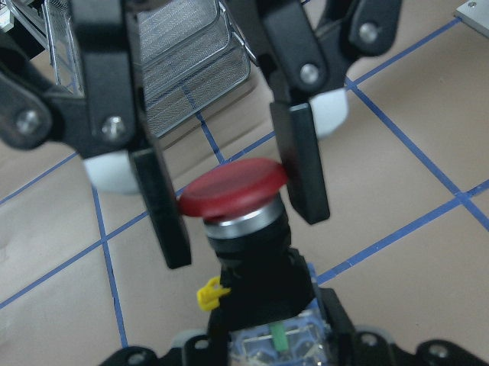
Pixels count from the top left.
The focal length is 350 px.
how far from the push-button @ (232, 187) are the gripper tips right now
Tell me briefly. The gap from the gripper tips to the push-button @ (232, 187) is around 7.5 centimeters.
